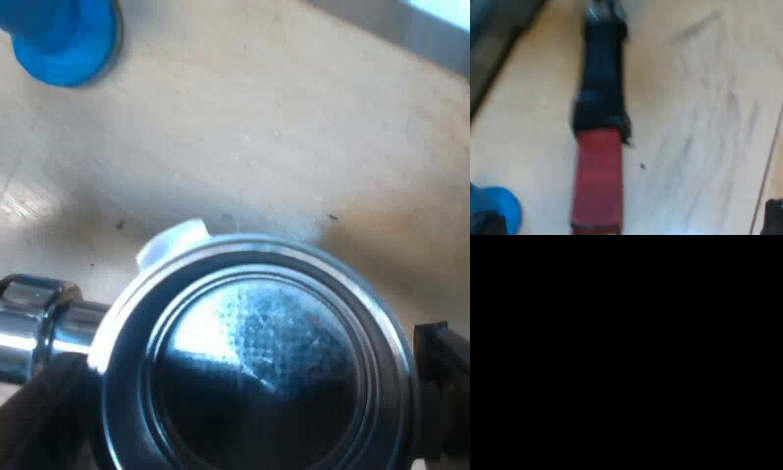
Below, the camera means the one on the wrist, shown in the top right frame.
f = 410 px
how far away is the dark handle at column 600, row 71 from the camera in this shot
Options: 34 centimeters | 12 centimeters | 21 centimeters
21 centimeters
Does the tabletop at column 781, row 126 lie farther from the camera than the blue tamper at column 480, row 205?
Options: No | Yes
Yes
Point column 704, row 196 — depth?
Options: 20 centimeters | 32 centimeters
32 centimeters
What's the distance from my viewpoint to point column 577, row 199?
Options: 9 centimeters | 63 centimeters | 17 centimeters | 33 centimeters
17 centimeters
